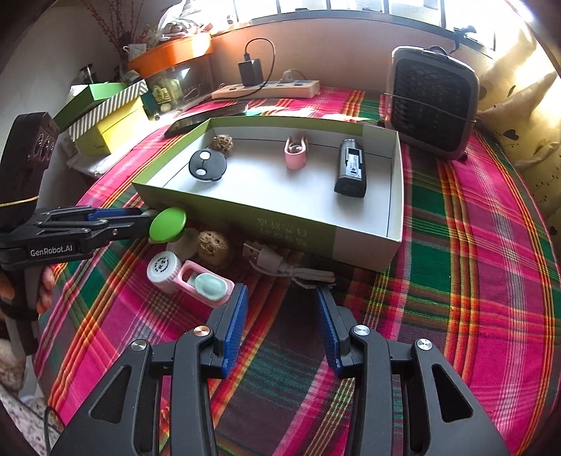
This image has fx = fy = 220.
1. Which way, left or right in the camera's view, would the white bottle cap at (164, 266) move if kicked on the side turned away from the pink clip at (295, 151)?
right
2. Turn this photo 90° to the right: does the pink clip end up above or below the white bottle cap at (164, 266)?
below
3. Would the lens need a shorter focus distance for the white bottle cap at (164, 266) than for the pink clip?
yes
